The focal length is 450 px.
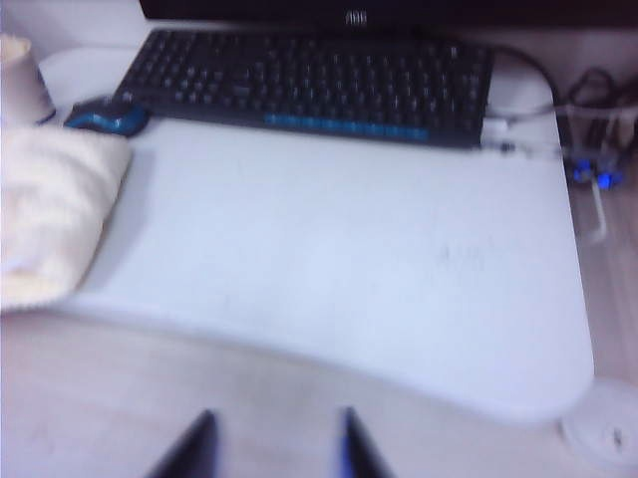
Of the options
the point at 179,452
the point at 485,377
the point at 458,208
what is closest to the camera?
the point at 179,452

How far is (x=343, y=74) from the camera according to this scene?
1.700 feet

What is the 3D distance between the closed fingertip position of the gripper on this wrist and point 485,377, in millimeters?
236

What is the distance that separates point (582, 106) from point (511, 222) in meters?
0.241

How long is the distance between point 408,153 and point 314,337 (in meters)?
0.233

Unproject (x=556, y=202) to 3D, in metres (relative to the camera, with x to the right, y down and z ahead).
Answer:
(0.205, -0.031, 0.404)

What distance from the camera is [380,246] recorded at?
384 millimetres

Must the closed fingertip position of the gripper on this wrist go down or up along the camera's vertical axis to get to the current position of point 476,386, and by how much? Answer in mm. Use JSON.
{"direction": "down", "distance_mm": 59}

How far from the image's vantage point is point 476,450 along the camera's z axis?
31.7 centimetres

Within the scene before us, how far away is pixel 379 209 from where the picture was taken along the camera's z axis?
41.6cm

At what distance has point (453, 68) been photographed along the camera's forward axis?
1.636ft

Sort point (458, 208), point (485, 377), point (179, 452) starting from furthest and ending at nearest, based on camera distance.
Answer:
point (458, 208)
point (485, 377)
point (179, 452)

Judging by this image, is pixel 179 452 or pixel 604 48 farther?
pixel 604 48

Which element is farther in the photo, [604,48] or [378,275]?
[604,48]

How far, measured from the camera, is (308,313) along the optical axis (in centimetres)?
34.2

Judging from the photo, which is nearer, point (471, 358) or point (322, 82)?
point (471, 358)

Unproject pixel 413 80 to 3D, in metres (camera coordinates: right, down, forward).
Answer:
(0.097, -0.173, 0.499)

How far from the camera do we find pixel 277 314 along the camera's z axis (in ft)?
1.127

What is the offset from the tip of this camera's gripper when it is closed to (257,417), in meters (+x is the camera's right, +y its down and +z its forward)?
(-0.042, 0.100, 0.251)

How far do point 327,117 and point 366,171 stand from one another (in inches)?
2.98

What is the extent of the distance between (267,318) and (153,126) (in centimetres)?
32.4

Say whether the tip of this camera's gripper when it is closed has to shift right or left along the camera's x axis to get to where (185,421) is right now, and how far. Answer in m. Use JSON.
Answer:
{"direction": "left", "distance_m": 0.097}

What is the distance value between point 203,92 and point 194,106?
23 mm

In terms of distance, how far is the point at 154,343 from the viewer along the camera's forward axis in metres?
0.400

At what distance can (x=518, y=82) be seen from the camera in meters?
0.535

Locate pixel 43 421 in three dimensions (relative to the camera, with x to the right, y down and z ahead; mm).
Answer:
(-221, 145, 357)

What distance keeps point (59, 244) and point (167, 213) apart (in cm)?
9.6
